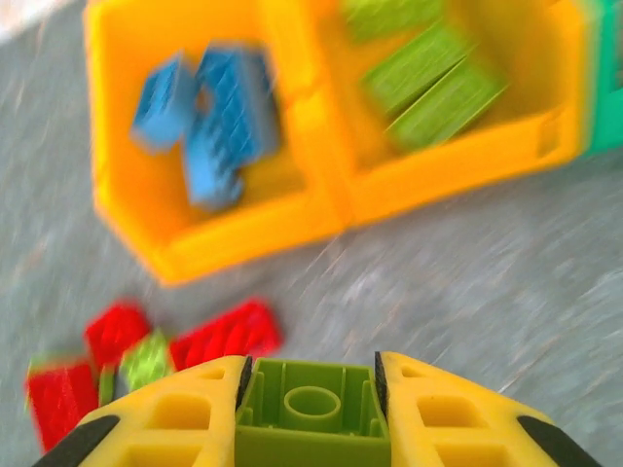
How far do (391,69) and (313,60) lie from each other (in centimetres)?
7.9

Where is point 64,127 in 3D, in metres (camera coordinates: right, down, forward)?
(-0.221, -0.090, 0.332)

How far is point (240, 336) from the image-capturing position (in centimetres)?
22.1

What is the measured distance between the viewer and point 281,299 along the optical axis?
24.2 centimetres

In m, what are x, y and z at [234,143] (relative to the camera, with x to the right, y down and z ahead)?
(-0.052, -0.055, 0.242)

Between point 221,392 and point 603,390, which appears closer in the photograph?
point 221,392

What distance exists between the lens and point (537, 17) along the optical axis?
0.171m

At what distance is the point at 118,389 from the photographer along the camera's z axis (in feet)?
0.840

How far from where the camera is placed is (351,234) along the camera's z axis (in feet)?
0.786

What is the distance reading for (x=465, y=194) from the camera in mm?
226

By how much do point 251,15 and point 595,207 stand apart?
0.244 m

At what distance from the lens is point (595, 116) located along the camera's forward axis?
174 millimetres

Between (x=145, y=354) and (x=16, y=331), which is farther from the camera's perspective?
(x=16, y=331)

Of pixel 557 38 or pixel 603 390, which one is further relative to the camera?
pixel 603 390

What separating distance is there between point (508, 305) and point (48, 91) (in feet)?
1.367

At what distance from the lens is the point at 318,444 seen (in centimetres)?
6.7

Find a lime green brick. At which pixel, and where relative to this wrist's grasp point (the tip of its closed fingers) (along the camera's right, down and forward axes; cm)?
(310, 394), offset (-0.2, 0.1, -1.0)

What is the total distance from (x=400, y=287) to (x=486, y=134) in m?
0.096
